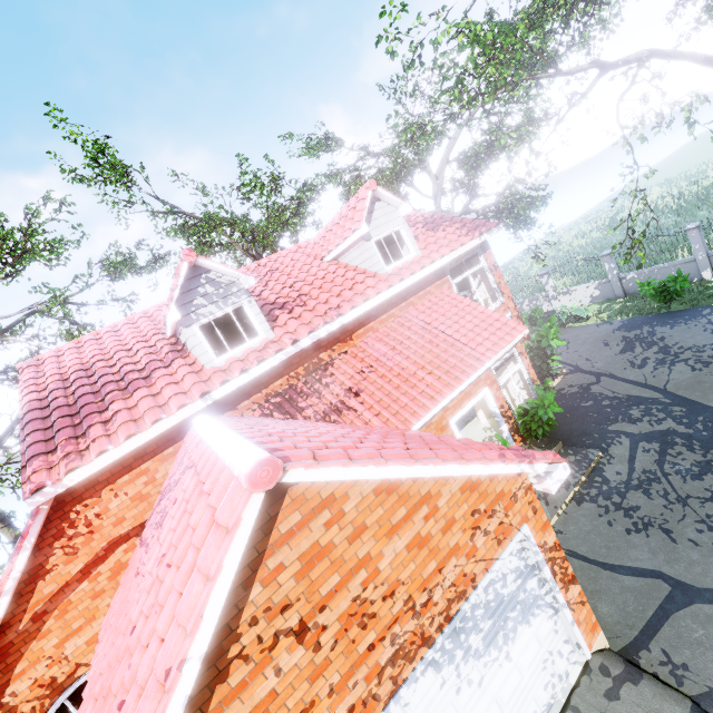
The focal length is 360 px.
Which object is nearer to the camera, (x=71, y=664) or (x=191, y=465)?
(x=191, y=465)

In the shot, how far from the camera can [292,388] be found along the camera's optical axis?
9.73m

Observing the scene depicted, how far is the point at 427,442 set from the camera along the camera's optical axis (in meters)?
5.56

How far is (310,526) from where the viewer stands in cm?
356

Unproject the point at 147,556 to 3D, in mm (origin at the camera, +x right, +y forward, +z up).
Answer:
(-3399, 5801, -3254)

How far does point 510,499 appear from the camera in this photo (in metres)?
4.93

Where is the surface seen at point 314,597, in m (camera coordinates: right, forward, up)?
(-0.41, 3.52, -2.38)

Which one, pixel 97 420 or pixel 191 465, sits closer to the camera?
pixel 191 465

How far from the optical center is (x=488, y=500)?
15.5ft

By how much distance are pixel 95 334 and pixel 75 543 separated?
22.7 ft

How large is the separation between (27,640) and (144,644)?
19.4 feet

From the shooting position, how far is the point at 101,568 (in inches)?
295

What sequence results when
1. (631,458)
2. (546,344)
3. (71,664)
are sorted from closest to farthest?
1. (71,664)
2. (631,458)
3. (546,344)

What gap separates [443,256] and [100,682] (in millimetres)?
12506

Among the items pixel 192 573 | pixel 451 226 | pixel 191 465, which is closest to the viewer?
pixel 192 573

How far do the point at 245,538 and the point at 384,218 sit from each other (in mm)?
10799

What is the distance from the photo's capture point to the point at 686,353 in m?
11.5

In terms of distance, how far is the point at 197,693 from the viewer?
2.99m

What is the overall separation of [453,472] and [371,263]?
8.67 metres

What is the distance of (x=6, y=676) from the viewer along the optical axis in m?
6.70

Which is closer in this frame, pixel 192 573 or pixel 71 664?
pixel 192 573

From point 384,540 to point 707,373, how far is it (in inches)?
459

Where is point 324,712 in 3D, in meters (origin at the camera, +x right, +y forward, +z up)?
(-0.31, 3.47, -3.47)
